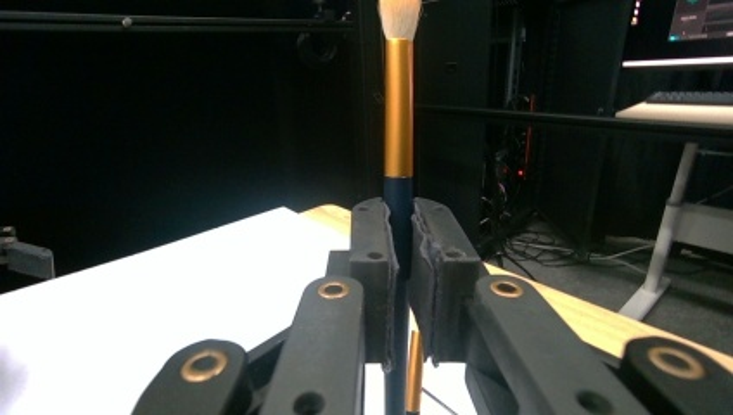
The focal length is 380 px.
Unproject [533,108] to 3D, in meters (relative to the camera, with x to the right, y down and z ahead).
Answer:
(0.821, -0.487, 1.837)

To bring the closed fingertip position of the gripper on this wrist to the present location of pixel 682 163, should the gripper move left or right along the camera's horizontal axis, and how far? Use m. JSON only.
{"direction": "right", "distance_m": 1.030}

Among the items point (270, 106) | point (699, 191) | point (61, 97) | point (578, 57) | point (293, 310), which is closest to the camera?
point (293, 310)

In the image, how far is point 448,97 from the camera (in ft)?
4.87

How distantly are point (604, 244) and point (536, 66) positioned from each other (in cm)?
91.4

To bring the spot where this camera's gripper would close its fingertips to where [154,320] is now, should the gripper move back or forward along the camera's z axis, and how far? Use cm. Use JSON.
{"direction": "forward", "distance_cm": 28.0}

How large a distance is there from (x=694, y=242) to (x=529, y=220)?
75.6 centimetres

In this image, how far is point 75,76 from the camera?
89.0 centimetres

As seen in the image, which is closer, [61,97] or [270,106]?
[61,97]

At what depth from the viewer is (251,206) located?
1.26m

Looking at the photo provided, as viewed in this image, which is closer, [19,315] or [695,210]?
[19,315]

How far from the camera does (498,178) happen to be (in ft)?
5.92

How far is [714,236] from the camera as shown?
125.6cm

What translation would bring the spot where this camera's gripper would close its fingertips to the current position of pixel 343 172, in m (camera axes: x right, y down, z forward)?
(-0.099, -0.147, 1.384)

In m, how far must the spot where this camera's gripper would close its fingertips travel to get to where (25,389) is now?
0.38

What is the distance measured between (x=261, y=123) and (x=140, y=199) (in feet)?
1.40

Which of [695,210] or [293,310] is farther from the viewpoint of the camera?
[695,210]

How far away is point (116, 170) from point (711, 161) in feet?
6.23

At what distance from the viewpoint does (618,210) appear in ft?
5.86

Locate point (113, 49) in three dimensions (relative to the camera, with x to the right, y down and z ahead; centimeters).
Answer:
(-63.2, -39.5, 93.2)

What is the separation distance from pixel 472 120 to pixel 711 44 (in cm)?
75.7

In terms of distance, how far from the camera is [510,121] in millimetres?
1059

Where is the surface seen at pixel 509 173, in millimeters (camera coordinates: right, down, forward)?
(722, -169, 1893)

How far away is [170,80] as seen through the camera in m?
1.03

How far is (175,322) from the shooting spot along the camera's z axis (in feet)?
1.27

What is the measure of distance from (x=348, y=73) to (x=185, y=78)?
601mm

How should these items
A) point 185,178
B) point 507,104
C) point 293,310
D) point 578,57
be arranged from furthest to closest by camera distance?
point 507,104
point 578,57
point 185,178
point 293,310
